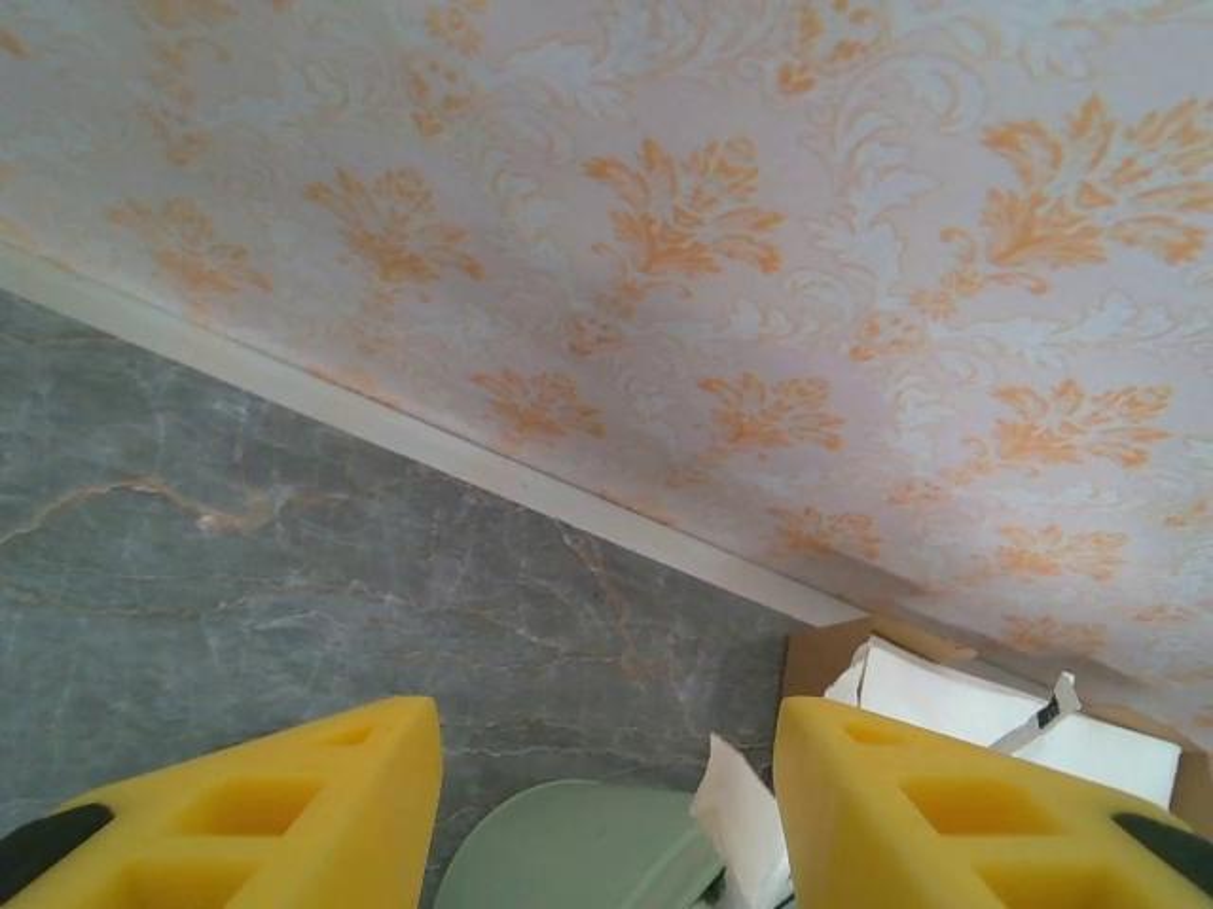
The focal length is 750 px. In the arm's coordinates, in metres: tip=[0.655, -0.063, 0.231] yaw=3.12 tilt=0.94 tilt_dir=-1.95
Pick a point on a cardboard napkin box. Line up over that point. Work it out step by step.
Cardboard napkin box: at (899, 671)
Spot straight below the gripper: (361, 760)
Gap right in the picture ≈ 0.204 m
Gap up in the picture ≈ 0.034 m
Picture right, in the arm's axes = (cos(yaw), sin(yaw)) = (cos(3.12), sin(3.12)) = (-1.000, 0.022)
Picture up, in the arm's axes = (-sin(yaw), cos(yaw)) = (-0.022, -1.000)
Move = gap right × picture right + gap up × picture up = 0.204 × (-1.000, 0.022) + 0.034 × (-0.022, -1.000) = (-0.205, -0.030) m
New position = tip + move = (0.655, -0.063) + (-0.205, -0.030) = (0.450, -0.093) m
Distance to move = √((-0.205)² + (-0.030)²) = 0.207 m
Lined up to begin with (within 0.02 m)? 0.207 ≥ 0.02, so no
